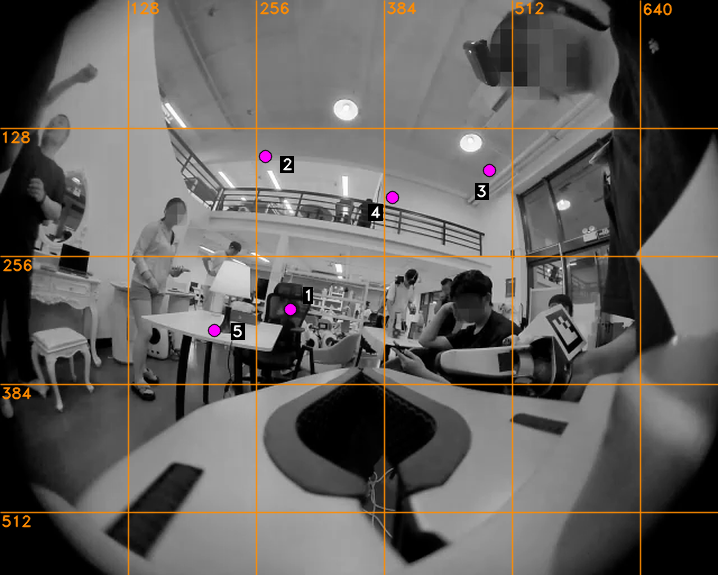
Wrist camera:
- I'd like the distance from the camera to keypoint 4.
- 13 ft
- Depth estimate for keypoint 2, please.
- 12 ft
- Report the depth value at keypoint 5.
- 2 ft
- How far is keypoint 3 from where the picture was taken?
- 11 ft
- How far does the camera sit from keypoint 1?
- 6 ft
